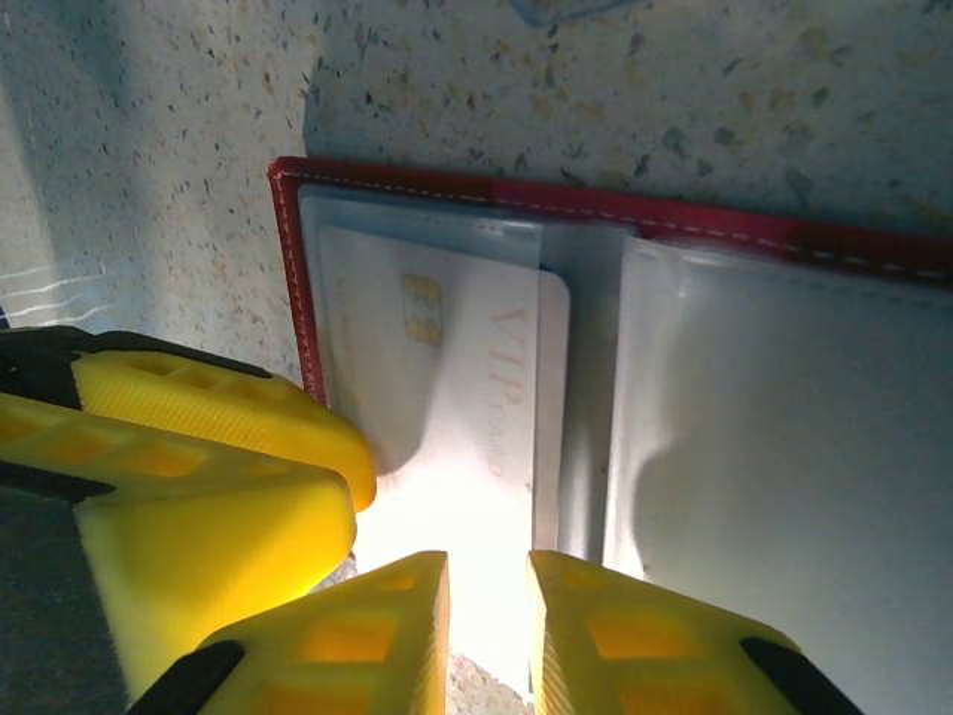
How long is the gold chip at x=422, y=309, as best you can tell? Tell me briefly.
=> close to 1.1 cm
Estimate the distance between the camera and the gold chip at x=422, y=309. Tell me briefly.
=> Roughly 9.5 cm.
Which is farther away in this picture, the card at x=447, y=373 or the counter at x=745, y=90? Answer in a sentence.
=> My answer is the card.
